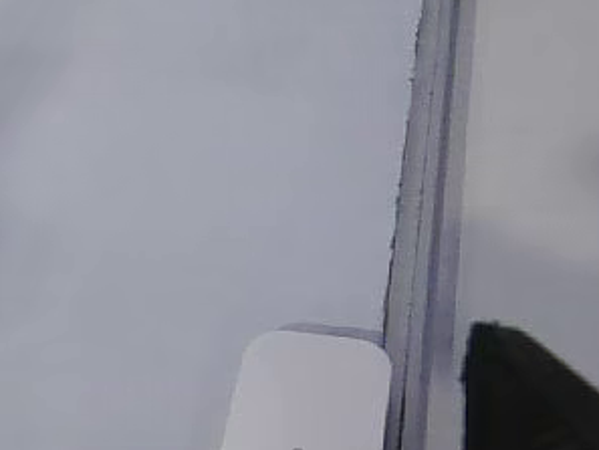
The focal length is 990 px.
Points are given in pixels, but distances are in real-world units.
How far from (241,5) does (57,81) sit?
11.7 centimetres

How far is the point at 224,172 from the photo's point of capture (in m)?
0.505

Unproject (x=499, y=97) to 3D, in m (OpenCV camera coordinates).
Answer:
(0.105, -0.067, 0.531)

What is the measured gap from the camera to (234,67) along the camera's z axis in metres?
0.549

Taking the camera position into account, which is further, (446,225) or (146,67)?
(146,67)

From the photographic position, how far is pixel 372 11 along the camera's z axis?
566 millimetres

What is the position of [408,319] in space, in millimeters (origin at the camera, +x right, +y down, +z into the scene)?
(48, 42, 447)

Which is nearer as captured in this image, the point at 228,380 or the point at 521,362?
the point at 521,362

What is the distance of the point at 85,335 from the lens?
0.454 meters

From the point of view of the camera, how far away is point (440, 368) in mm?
444

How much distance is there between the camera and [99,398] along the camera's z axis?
0.435 m

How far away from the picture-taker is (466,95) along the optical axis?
53.4cm

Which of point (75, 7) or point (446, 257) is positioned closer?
point (446, 257)

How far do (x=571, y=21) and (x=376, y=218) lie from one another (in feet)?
0.578

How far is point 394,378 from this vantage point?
0.429 metres

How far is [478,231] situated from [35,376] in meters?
0.219

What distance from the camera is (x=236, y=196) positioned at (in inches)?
19.48

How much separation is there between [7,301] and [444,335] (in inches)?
8.11

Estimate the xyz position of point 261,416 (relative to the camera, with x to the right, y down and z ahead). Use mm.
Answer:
(-15, 75, 391)

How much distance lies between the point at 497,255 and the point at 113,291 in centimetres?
18.1

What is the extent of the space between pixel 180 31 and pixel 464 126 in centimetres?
17.4

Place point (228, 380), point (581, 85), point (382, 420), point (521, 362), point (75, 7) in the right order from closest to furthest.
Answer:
1. point (521, 362)
2. point (382, 420)
3. point (228, 380)
4. point (581, 85)
5. point (75, 7)

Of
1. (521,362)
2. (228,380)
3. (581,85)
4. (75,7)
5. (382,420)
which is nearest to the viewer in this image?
(521,362)
